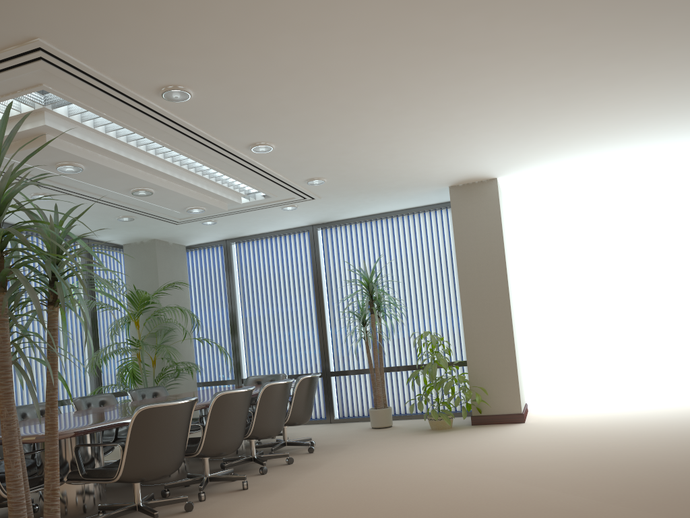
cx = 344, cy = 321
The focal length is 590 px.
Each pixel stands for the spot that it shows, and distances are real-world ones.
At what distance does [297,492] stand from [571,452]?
2.47 metres

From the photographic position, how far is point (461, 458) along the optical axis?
17.9ft

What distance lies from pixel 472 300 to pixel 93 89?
4947 mm

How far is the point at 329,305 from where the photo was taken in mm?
9181

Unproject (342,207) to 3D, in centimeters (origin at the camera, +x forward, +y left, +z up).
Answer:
(817, 3, 158)

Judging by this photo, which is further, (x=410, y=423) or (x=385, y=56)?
(x=410, y=423)

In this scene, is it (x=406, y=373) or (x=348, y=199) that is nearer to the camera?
(x=348, y=199)

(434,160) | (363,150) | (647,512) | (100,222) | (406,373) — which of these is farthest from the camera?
(406,373)

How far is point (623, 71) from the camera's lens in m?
4.60

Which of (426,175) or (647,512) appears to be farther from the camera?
(426,175)

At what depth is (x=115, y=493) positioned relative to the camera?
212 inches

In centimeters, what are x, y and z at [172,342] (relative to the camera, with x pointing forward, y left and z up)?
(920, 267, -32)

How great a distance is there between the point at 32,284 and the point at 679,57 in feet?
24.6

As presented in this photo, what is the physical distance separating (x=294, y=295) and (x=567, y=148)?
15.0 ft

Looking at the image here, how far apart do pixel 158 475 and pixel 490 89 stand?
3.85 meters

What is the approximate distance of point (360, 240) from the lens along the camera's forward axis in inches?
353

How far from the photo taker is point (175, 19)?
11.0ft

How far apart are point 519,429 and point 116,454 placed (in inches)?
204

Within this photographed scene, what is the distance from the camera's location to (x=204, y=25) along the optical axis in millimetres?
3436

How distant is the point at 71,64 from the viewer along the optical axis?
3702 millimetres

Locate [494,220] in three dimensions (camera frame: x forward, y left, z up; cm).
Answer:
(740, -187, 127)

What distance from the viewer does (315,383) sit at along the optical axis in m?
6.64

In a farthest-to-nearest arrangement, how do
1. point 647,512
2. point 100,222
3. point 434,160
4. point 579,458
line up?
point 100,222 > point 434,160 > point 579,458 > point 647,512
